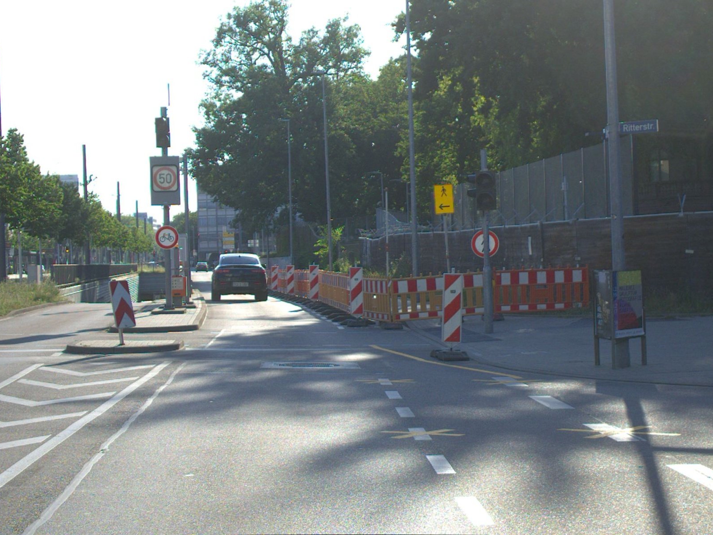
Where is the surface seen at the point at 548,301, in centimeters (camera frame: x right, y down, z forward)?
(437, 77, 3476)

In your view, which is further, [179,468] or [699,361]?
[699,361]

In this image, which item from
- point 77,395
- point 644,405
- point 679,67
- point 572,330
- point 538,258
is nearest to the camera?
point 644,405

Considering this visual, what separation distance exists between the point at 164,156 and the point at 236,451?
26676 mm

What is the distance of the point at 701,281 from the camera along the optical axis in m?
32.1

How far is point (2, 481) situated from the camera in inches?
413

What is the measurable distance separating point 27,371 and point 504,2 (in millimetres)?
32883

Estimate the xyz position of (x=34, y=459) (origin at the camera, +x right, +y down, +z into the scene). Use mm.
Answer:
(-2432, 1441, 11535)

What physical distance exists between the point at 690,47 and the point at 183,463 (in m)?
43.1

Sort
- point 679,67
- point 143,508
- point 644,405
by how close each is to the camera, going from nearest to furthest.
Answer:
point 143,508, point 644,405, point 679,67

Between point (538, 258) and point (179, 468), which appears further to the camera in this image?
point (538, 258)

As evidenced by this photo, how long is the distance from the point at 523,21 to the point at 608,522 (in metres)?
43.3

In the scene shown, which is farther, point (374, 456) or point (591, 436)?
point (591, 436)

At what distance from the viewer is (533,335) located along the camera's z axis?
28334 mm

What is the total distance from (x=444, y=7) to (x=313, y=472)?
4625 cm

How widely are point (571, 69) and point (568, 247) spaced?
18.6m

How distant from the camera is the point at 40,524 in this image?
28.9 ft

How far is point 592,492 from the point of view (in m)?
9.57

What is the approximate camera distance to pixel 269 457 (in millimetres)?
11651

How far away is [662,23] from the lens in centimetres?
5036

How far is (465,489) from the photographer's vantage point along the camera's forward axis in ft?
32.4

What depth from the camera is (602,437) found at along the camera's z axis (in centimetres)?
1272

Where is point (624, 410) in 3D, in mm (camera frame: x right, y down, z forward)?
(2666, 1410, 15168)
